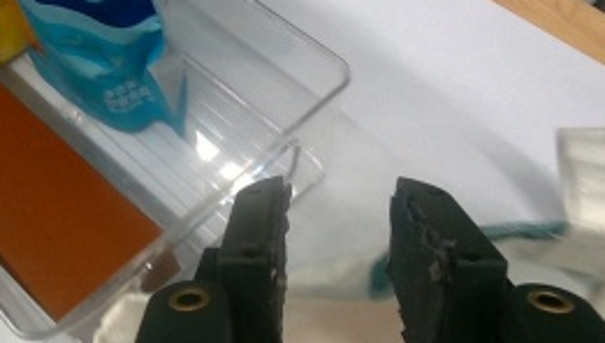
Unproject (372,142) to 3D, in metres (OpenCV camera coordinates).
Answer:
(0.039, -0.016, 0.290)

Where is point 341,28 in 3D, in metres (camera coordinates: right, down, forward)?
(0.026, -0.093, 0.337)

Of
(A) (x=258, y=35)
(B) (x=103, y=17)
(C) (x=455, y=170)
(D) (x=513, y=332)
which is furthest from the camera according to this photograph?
(A) (x=258, y=35)

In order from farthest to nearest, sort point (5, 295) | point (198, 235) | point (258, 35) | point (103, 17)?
point (258, 35)
point (198, 235)
point (103, 17)
point (5, 295)

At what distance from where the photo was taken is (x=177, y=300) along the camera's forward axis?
0.228 feet

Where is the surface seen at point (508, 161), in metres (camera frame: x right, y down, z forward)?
(0.117, -0.006, 0.291)

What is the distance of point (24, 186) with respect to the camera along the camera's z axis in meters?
0.19

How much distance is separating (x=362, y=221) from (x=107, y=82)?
14.3 centimetres

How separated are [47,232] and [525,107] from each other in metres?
0.27

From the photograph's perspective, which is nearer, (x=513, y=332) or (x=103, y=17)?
(x=513, y=332)

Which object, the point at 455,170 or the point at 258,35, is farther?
the point at 258,35

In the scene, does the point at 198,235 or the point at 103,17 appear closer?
the point at 103,17

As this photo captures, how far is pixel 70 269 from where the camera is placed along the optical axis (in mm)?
174

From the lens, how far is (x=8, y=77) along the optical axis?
11.56 inches

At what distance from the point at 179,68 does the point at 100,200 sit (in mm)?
98

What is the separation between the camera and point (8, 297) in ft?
0.51

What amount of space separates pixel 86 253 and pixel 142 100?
0.11 metres

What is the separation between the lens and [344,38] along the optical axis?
0.33 m

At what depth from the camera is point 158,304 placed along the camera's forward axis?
0.07m

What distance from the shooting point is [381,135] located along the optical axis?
29.3 centimetres

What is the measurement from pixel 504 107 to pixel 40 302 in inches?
10.60

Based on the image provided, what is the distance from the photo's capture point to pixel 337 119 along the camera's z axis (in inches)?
11.67

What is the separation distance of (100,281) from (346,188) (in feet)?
0.46
